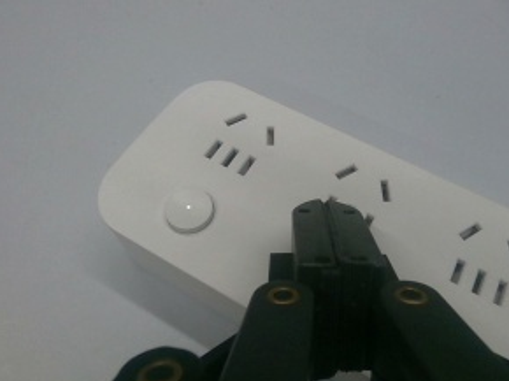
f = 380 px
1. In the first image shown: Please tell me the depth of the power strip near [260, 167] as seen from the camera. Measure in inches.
4.9
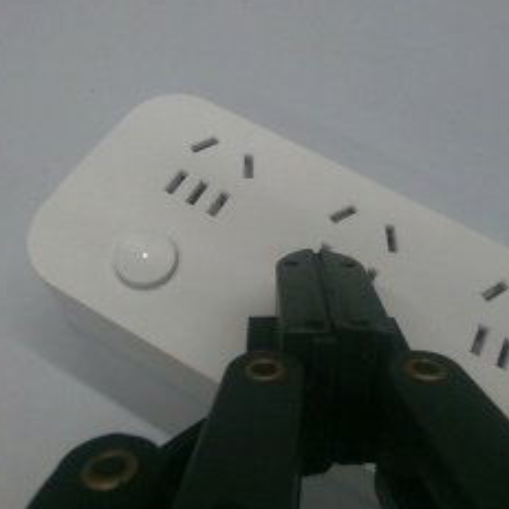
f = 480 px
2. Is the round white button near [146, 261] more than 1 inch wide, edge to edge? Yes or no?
no
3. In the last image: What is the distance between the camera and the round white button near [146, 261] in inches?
4.4
